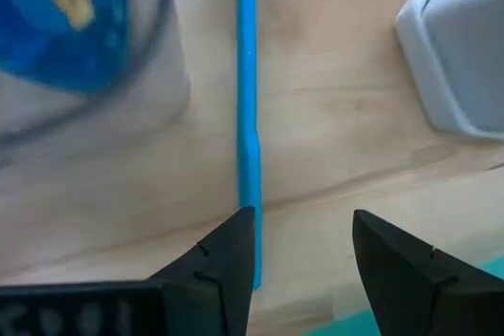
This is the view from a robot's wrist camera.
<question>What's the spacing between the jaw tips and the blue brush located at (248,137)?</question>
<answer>around 0.062 meters</answer>
